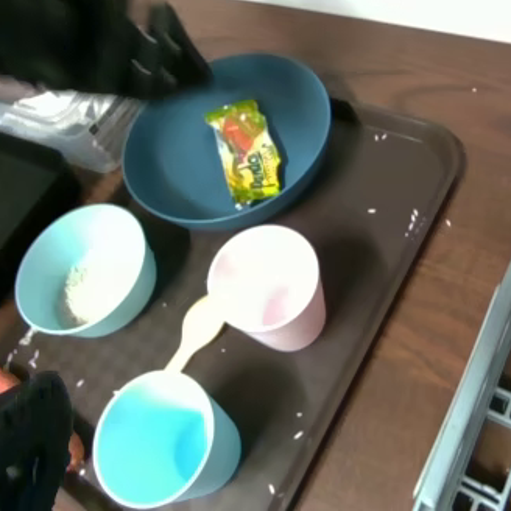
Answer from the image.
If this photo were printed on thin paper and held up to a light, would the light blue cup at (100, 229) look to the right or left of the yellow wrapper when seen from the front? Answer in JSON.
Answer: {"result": "left"}
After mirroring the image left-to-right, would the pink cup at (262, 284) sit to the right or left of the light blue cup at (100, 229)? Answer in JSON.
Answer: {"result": "left"}
